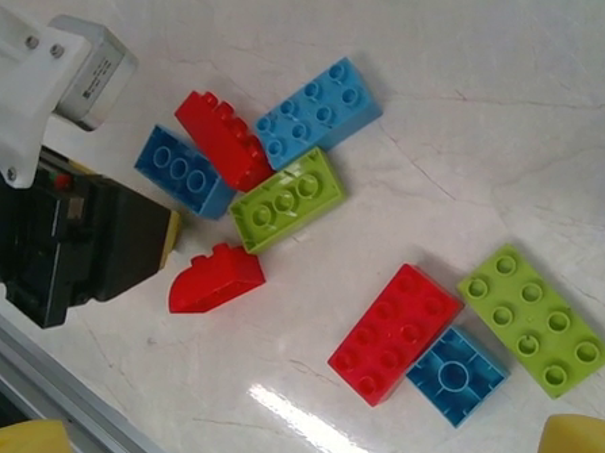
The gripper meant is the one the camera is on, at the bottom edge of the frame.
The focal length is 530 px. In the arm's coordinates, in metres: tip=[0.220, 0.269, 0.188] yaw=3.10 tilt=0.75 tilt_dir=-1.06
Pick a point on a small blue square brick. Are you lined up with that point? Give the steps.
Small blue square brick: pixel (456, 377)
Where the gripper would land, going straight down: (460, 375)
Error right in the picture: about -0.002 m
Error up in the picture: about -0.001 m
Picture right, in the arm's axes = (cos(yaw), sin(yaw)) = (cos(3.10), sin(3.10)) = (-0.999, 0.042)
Picture up, in the arm's axes = (-sin(yaw), cos(yaw)) = (-0.042, -0.999)
Move = error right * picture right + error up * picture up = -0.002 * (-0.999, 0.042) + (-0.001) * (-0.042, -0.999) = (0.002, 0.001) m
Target = tip + move = (0.220, 0.269) + (0.002, 0.001) = (0.222, 0.270) m
Distance to move = sqrt(0.002^2 + 0.001^2) = 0.002 m
Lined up (within 0.02 m)? 0.002 < 0.02, so yes
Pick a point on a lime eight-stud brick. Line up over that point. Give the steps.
Lime eight-stud brick: pixel (533, 319)
Where the gripper would land, going straight down: (460, 375)
Error right in the picture: about 0.031 m
Error up in the picture: about 0.023 m
Picture right, in the arm's axes = (cos(yaw), sin(yaw)) = (cos(3.10), sin(3.10)) = (-0.999, 0.042)
Picture up, in the arm's axes = (-sin(yaw), cos(yaw)) = (-0.042, -0.999)
Move = error right * picture right + error up * picture up = 0.031 * (-0.999, 0.042) + 0.023 * (-0.042, -0.999) = (-0.032, -0.022) m
Target = tip + move = (0.220, 0.269) + (-0.032, -0.022) = (0.188, 0.247) m
Distance to move = sqrt((-0.032)^2 + (-0.022)^2) = 0.039 m
Lined up already (within 0.02 m)? 0.039 >= 0.02, so no
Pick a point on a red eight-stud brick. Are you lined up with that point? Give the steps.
Red eight-stud brick: pixel (394, 334)
Where the gripper would land, going straight down: (460, 375)
Error right in the picture: about -0.029 m
Error up in the picture: about 0.018 m
Picture right, in the arm's axes = (cos(yaw), sin(yaw)) = (cos(3.10), sin(3.10)) = (-0.999, 0.042)
Picture up, in the arm's axes = (-sin(yaw), cos(yaw)) = (-0.042, -0.999)
Move = error right * picture right + error up * picture up = -0.029 * (-0.999, 0.042) + 0.018 * (-0.042, -0.999) = (0.028, -0.019) m
Target = tip + move = (0.220, 0.269) + (0.028, -0.019) = (0.248, 0.250) m
Distance to move = sqrt(0.028^2 + (-0.019)^2) = 0.034 m
Lined up (within 0.02 m)? 0.034 >= 0.02, so no
